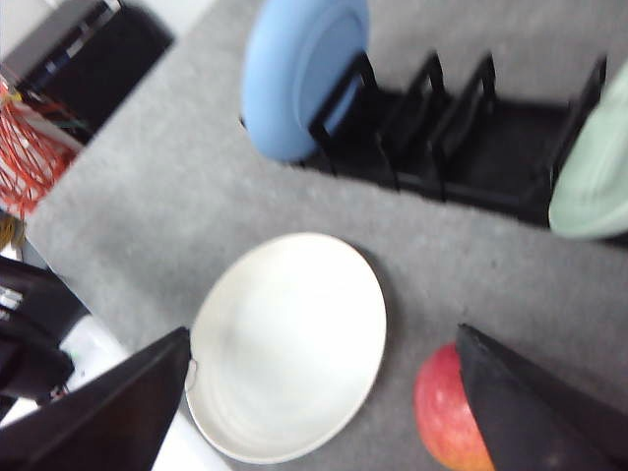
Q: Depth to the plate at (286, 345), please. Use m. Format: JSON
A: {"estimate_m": 0.41}
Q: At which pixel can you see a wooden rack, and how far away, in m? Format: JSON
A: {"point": null, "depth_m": null}
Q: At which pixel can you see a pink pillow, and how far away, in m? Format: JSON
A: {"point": null, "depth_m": null}
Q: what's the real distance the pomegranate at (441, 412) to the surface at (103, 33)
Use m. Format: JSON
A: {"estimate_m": 1.71}
